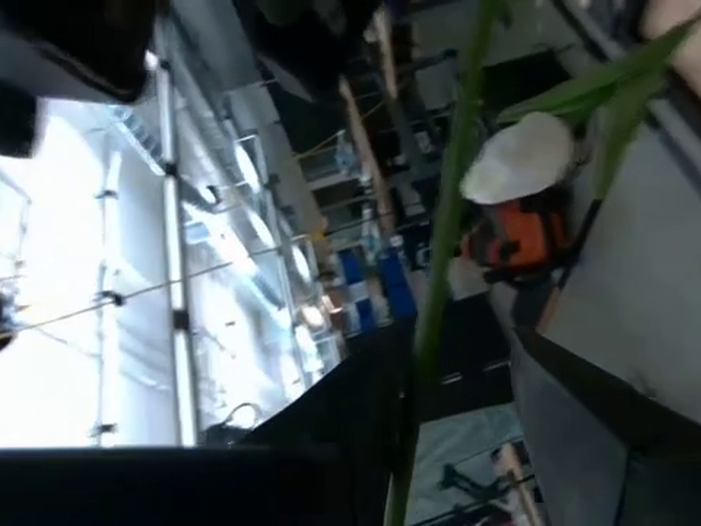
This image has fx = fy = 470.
Teleop check — nudging the hand 6 cm forward, would it still be short of the leaf at [587, 85]? Yes or no? yes
I'm trying to aim at the leaf at [587, 85] — tell me the sideways and up/down shift. I need it in cm. Count right and up as positive. 7, 6
